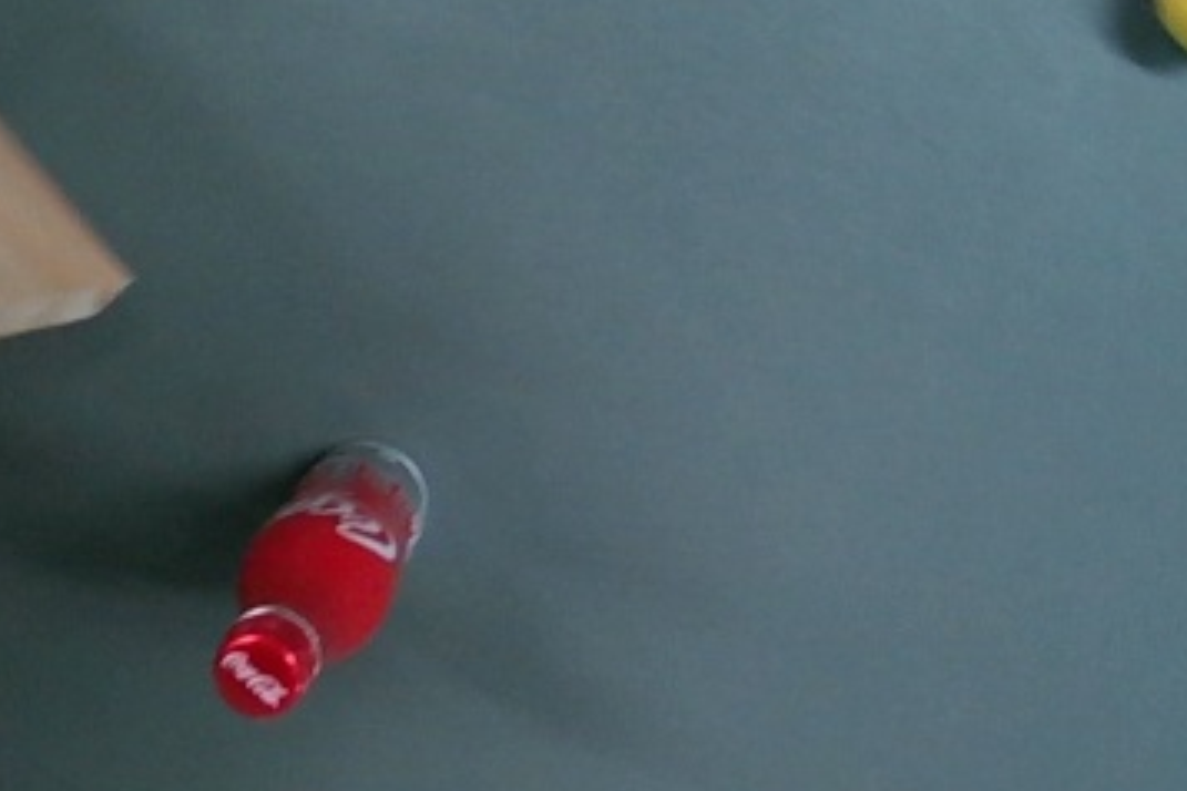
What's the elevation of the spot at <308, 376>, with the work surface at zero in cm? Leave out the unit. 0.0
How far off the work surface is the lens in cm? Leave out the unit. 52.2
